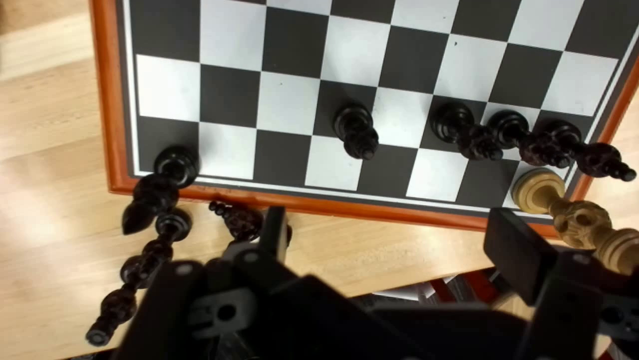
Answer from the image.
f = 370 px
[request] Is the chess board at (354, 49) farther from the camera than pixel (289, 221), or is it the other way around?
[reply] Pixel (289, 221)
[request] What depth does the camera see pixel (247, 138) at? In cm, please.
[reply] 26.2cm
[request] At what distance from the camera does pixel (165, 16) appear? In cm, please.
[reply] 22.8cm
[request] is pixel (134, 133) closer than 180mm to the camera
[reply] No
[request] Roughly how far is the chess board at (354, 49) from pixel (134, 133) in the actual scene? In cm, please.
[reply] 16.4cm
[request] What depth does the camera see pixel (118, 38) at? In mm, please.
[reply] 232mm
